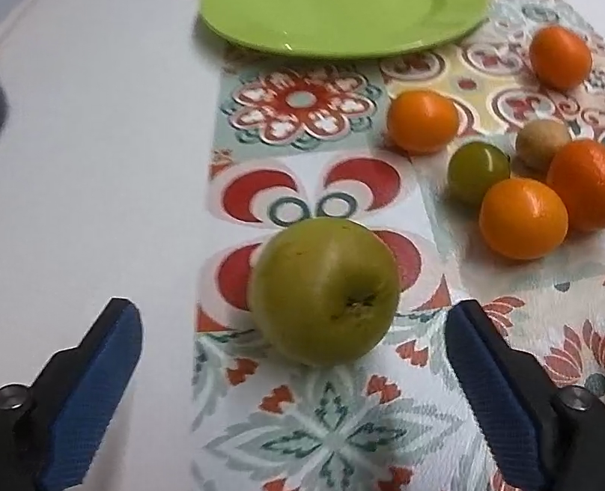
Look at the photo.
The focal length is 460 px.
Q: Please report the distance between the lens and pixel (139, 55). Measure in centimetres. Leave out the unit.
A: 30.5
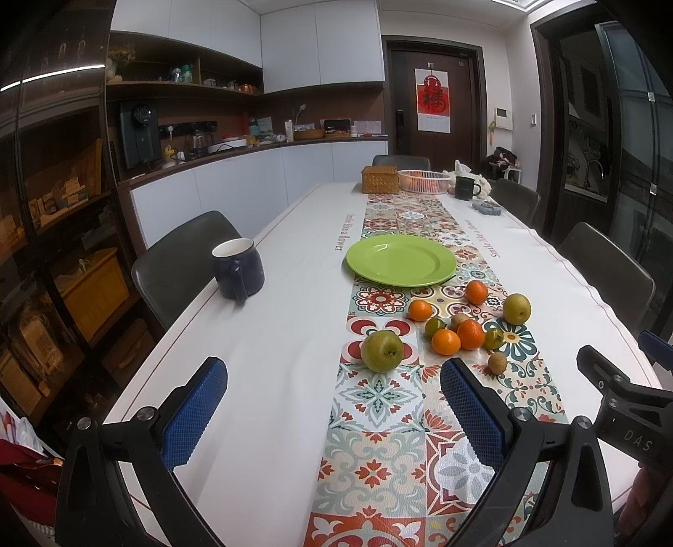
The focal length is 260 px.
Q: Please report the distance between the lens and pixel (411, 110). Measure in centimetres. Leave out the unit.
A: 197.1
